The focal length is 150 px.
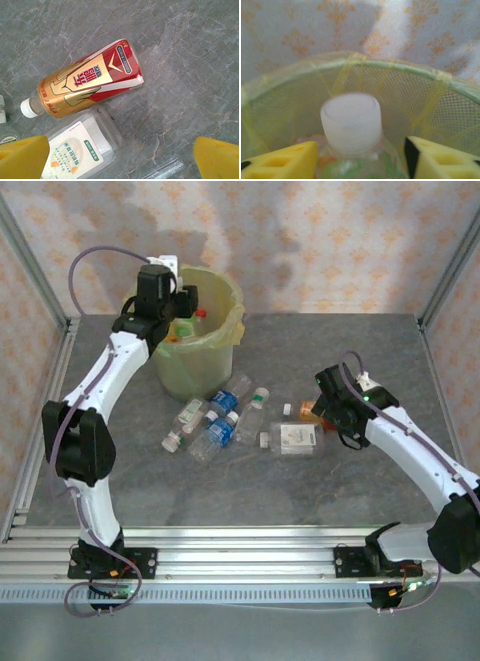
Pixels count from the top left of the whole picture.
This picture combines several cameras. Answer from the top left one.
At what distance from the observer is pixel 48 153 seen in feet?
0.307

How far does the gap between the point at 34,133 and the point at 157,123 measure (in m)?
0.213

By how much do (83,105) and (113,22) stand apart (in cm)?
15.3

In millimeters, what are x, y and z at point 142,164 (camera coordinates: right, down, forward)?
(34, 120, 229)

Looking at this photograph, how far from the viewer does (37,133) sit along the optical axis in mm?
254

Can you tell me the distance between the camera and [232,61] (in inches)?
8.83

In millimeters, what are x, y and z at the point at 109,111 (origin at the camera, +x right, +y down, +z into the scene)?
(-19, 38, 242)

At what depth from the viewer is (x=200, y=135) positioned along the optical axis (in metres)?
0.222

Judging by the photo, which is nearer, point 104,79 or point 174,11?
point 104,79

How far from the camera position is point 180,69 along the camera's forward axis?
0.233m

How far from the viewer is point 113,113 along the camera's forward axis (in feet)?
0.790

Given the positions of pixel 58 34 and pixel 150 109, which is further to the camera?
pixel 58 34

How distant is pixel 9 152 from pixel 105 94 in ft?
0.420

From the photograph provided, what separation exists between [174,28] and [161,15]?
0.030 metres

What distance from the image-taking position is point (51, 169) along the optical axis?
0.634 ft

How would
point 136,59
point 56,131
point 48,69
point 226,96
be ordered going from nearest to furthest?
point 136,59 → point 56,131 → point 226,96 → point 48,69

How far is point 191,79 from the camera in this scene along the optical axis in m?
0.230
